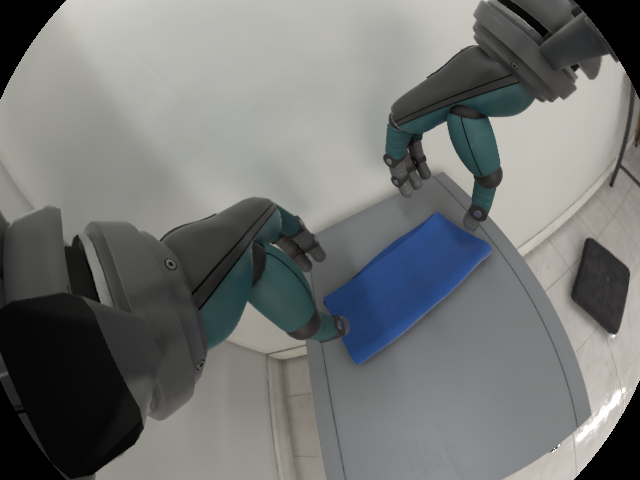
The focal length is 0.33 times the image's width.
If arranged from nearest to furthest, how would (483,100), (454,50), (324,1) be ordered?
(483,100)
(324,1)
(454,50)

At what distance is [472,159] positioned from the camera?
0.096 meters

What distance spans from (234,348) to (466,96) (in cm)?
89.4

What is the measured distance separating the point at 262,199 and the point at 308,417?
930 millimetres

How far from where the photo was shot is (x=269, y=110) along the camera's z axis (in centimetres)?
21.3

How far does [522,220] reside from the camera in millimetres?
443

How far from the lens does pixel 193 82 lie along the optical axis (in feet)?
0.544

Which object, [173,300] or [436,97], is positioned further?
[436,97]

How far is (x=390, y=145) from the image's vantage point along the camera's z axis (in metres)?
0.158

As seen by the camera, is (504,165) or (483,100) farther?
(504,165)

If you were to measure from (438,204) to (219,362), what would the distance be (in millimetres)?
784

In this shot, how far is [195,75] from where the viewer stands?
160 mm

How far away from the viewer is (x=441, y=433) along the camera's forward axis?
0.354ft

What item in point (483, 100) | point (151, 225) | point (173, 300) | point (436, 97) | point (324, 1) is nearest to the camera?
point (173, 300)

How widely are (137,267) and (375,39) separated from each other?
0.290 metres

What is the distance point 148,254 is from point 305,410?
0.962 meters

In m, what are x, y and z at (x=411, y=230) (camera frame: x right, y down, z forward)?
(0.118, -0.012, 0.254)

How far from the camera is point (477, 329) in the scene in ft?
0.497

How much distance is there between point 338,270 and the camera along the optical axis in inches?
11.08

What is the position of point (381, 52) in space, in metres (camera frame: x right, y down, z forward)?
(0.073, -0.222, 0.172)

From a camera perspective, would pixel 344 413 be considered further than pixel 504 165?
No

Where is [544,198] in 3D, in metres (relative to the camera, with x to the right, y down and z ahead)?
(0.722, -0.134, 0.389)

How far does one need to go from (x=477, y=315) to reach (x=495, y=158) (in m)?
0.151
